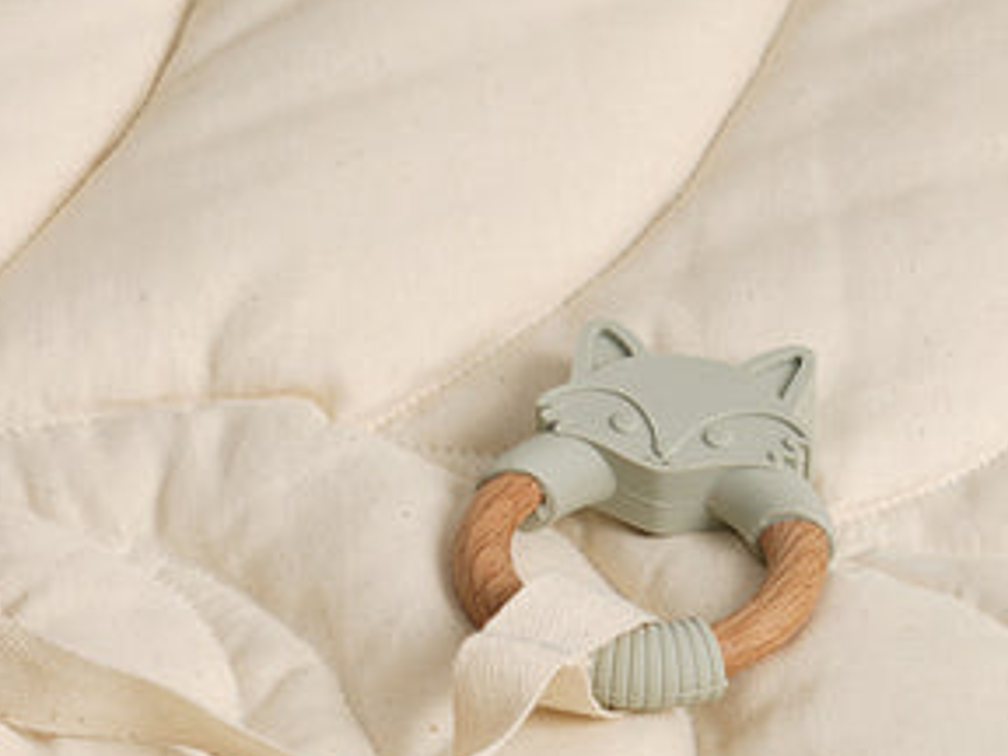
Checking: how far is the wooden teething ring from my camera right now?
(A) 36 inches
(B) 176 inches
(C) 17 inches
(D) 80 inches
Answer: (A)
